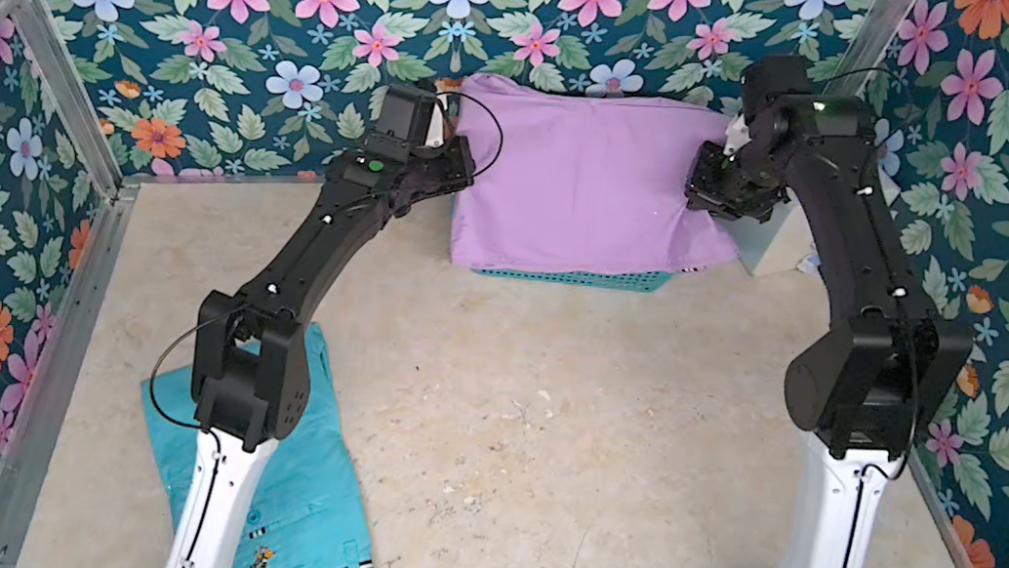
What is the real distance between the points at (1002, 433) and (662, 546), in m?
0.420
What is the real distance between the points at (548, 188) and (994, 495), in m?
0.642
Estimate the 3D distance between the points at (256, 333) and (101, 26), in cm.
63.6
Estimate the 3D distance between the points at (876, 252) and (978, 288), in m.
0.435
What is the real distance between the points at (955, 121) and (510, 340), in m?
0.633
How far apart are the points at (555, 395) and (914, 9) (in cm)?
72.0
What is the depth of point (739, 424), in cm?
95.0
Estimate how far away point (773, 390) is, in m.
0.993
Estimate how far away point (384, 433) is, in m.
0.940
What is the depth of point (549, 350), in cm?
102.1
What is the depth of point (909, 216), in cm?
98.5
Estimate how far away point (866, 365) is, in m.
0.547
